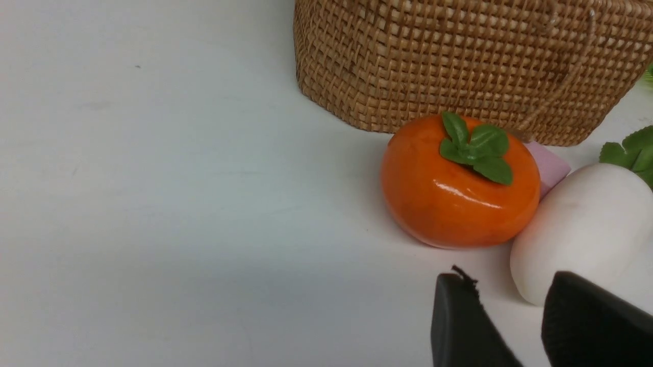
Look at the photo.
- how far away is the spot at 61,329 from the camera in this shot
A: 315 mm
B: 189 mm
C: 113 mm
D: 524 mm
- B: 189 mm
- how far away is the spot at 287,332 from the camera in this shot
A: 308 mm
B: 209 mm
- B: 209 mm
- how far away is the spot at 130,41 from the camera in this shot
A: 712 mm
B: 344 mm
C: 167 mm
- B: 344 mm
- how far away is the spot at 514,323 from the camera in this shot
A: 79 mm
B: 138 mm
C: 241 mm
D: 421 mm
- C: 241 mm
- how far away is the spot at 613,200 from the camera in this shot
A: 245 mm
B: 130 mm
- A: 245 mm
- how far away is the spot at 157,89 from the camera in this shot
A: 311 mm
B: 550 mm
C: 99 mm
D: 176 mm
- A: 311 mm
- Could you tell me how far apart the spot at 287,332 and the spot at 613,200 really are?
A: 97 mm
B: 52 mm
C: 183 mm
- C: 183 mm
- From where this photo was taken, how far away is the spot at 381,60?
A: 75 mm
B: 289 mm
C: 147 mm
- B: 289 mm
